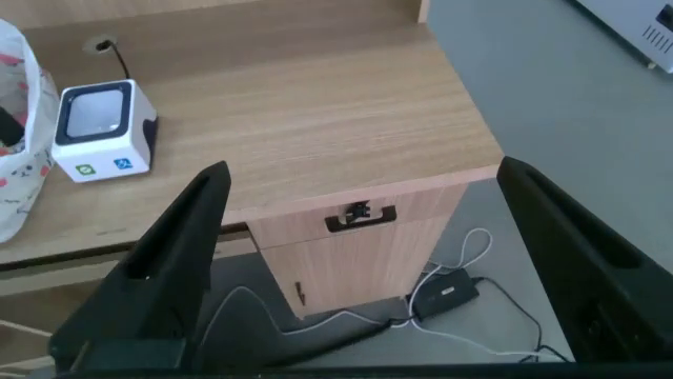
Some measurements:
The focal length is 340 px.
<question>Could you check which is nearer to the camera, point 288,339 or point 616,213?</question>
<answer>Point 288,339 is closer.</answer>
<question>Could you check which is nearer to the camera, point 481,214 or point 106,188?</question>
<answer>Point 106,188 is closer.</answer>
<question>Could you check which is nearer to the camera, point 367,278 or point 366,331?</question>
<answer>Point 367,278 is closer.</answer>
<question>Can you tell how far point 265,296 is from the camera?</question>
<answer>1089 millimeters.</answer>
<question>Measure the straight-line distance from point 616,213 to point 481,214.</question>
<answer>Roughly 542 millimeters.</answer>
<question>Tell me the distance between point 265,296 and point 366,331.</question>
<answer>That's roughly 333 millimeters.</answer>
